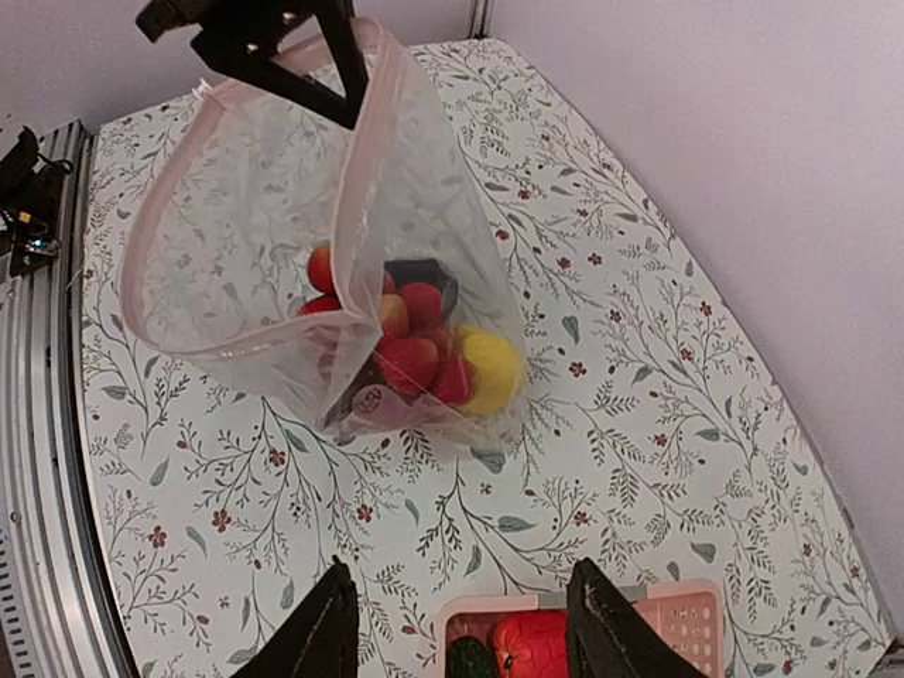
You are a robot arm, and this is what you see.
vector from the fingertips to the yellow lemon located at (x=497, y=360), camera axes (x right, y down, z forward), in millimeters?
(33, -33, 280)

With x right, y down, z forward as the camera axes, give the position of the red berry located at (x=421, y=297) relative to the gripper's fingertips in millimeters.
(-24, -80, 250)

